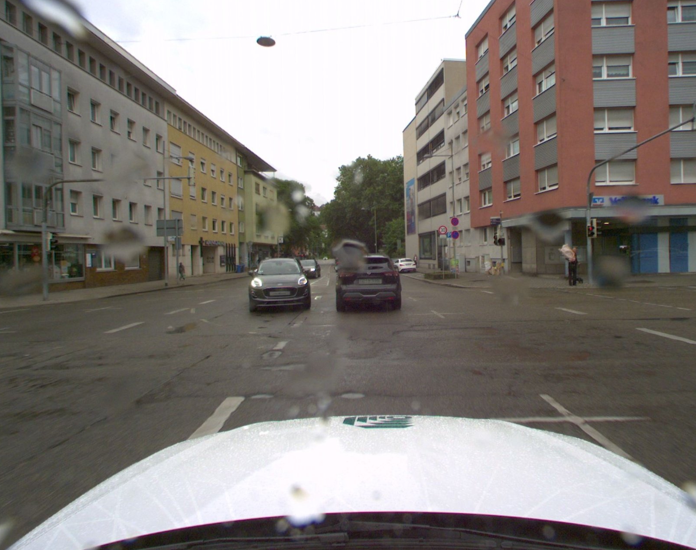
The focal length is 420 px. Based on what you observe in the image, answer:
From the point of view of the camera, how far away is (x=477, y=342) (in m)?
7.20

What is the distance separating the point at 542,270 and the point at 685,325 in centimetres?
1764

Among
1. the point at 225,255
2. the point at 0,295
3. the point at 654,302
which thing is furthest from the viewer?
the point at 225,255

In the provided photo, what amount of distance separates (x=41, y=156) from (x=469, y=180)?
28309 mm

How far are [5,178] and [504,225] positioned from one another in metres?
27.5

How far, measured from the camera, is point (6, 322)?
11891mm

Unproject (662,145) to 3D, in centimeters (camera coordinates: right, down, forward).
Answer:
(1637, -663, 2062)

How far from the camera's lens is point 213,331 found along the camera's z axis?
894cm

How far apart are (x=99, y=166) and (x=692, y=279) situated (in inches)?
1334

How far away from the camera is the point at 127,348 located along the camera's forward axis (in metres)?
7.52

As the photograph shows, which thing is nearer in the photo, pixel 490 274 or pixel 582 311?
pixel 582 311

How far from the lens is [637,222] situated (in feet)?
70.2

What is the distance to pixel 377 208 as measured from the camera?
249 ft

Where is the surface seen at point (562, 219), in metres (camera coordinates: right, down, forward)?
(11.40, -2.92, 21.50)

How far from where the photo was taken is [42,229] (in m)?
22.1

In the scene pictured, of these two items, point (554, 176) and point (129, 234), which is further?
point (129, 234)

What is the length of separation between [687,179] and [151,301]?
26.4 m

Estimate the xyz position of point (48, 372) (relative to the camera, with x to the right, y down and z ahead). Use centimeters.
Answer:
(-418, 133, 623)

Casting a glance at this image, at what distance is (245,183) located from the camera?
2191 inches

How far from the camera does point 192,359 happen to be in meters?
6.65

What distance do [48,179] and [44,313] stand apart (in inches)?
531

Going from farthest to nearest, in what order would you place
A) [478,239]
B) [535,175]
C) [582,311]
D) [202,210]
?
[202,210] → [478,239] → [535,175] → [582,311]
